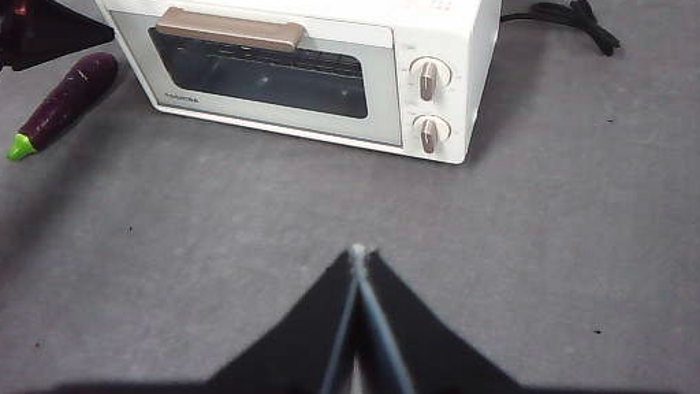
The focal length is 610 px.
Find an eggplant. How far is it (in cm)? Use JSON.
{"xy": [89, 78], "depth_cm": 75.9}
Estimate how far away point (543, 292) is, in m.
0.567
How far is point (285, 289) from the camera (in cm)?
59.3
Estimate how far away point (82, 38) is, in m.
0.611
